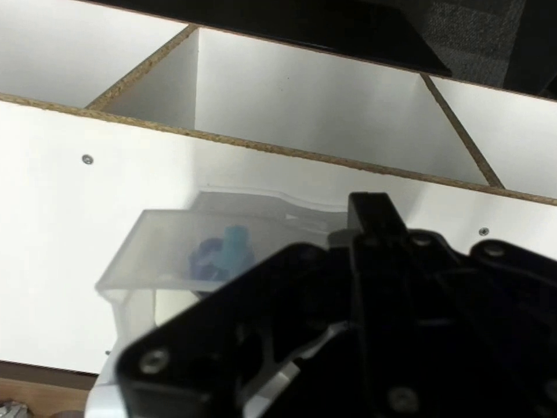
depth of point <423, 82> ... 20.2 in
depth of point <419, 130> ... 19.6 in
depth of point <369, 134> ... 23.2 in
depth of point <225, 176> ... 12.1 in
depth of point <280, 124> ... 23.4 in
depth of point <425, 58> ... 23.4 in
